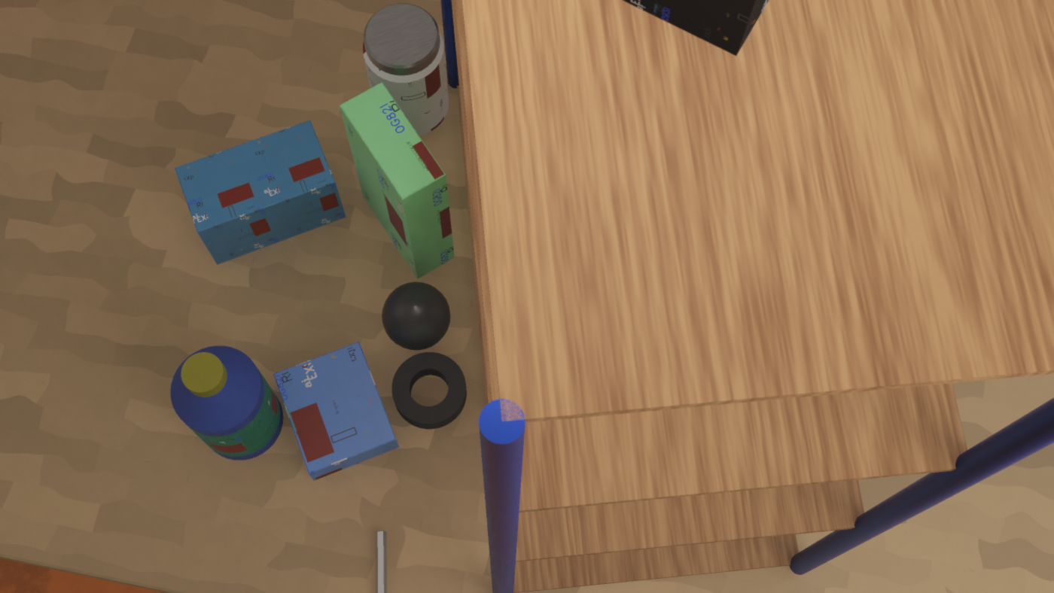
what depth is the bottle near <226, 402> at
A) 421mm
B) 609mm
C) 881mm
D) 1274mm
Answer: C) 881mm
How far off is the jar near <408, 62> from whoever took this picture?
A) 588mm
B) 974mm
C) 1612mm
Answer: B) 974mm
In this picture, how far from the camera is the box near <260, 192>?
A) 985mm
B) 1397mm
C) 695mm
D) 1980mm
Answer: A) 985mm
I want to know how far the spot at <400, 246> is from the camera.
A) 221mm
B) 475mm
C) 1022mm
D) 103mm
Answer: C) 1022mm
